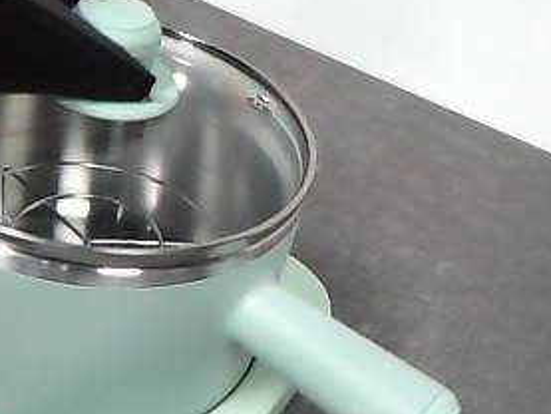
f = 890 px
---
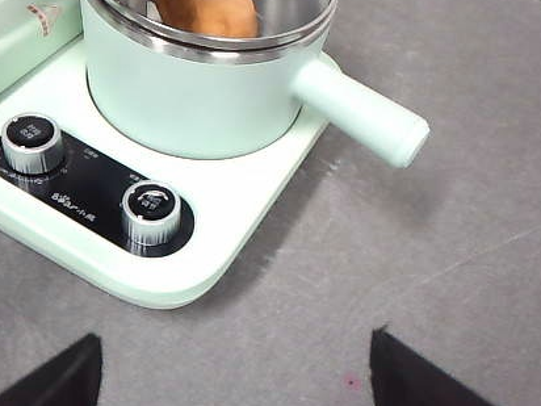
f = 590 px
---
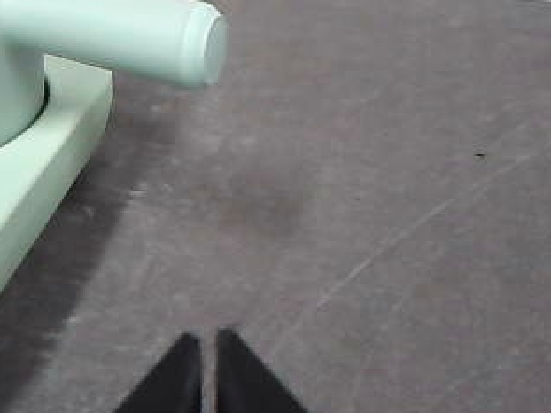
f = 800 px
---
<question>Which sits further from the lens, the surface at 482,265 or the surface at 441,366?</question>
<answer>the surface at 482,265</answer>
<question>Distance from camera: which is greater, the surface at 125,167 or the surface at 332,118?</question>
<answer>the surface at 332,118</answer>
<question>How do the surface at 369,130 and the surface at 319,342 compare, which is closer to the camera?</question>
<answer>the surface at 319,342</answer>
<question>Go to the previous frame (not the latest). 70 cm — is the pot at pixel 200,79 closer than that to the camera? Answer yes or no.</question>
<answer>yes</answer>
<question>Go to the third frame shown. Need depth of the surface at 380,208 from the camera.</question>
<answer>40.7 cm</answer>
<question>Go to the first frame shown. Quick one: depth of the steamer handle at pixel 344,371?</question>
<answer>29.6 cm</answer>
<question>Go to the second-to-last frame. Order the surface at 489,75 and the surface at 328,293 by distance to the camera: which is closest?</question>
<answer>the surface at 328,293</answer>
